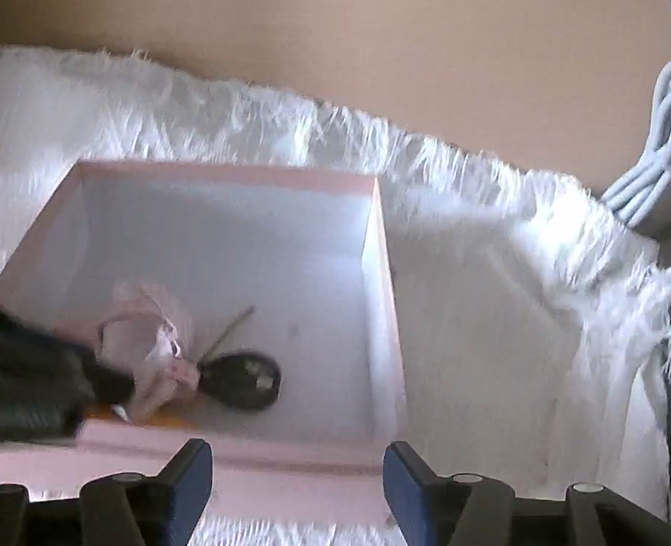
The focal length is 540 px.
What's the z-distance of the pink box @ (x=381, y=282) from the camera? Looks like 0.294 m.
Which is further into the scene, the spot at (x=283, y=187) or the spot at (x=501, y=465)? the spot at (x=283, y=187)
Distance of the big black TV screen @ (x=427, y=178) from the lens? There isn't a big black TV screen in this view.
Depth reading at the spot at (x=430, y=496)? 0.090 m or so.
